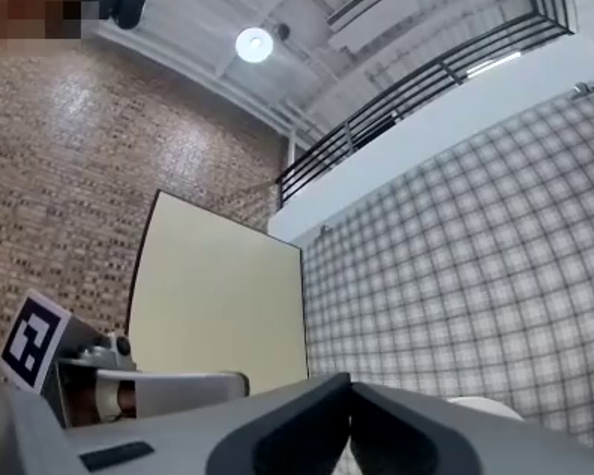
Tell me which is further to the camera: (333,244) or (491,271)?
(333,244)

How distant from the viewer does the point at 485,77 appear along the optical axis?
46.46 inches

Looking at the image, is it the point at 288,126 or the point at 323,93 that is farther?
the point at 288,126

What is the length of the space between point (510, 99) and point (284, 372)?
7.213ft

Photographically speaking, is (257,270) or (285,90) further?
(285,90)

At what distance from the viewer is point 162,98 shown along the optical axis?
2888mm

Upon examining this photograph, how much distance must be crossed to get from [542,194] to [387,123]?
2061 mm

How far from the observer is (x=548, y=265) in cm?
37.7

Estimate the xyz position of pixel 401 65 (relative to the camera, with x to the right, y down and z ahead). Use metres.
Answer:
(1.443, -2.729, 2.878)

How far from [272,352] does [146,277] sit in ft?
2.169

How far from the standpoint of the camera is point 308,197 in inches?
96.24

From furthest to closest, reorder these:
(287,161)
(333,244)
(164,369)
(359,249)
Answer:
(287,161) → (333,244) → (359,249) → (164,369)

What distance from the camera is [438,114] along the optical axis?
1.435 m

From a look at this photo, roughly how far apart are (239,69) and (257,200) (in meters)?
2.176

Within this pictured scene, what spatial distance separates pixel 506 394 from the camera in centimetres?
35.3

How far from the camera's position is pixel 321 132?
164.59 inches

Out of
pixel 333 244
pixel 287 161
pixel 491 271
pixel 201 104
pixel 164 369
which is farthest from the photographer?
pixel 287 161

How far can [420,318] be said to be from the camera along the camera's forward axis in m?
0.653

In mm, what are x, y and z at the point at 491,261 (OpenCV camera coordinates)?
(566, 56, 512)

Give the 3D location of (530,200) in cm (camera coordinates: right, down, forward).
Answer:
(67.7, -14.1, 45.8)

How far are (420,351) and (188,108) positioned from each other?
3940 mm

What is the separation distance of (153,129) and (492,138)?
3.396m

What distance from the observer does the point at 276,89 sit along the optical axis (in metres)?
3.577
